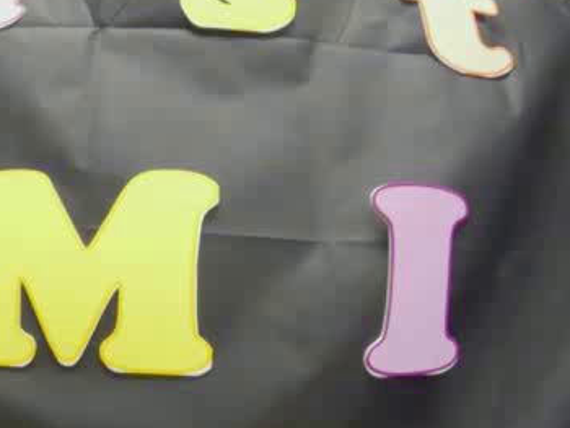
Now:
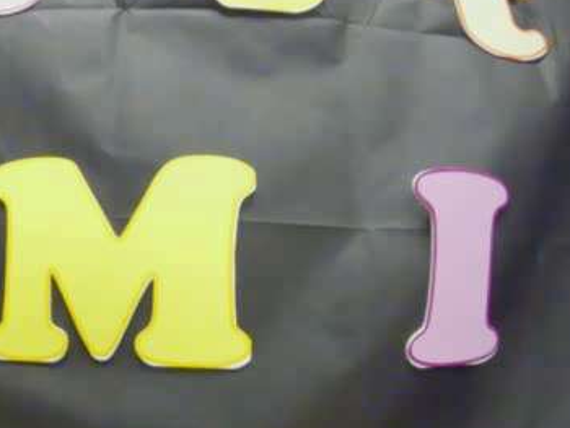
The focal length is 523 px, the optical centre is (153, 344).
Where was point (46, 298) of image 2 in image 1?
[16, 305]
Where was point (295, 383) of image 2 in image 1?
[255, 391]
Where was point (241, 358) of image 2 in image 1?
[203, 366]
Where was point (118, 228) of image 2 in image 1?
[86, 239]
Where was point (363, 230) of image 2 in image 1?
[324, 243]
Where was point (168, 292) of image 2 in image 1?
[133, 301]
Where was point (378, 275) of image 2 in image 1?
[338, 287]
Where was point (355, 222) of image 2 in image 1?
[316, 235]
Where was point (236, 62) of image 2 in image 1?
[206, 80]
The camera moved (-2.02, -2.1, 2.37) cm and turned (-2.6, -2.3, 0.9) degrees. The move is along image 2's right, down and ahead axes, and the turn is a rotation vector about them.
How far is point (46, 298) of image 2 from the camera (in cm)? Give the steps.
Same point in image 1: (16, 305)
Lens distortion: too large to triangulate
Estimated depth ≈ 68.6 cm
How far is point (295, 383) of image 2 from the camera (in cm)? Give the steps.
Same point in image 1: (255, 391)
Lens distortion: too large to triangulate
Estimated depth ≈ 67.1 cm
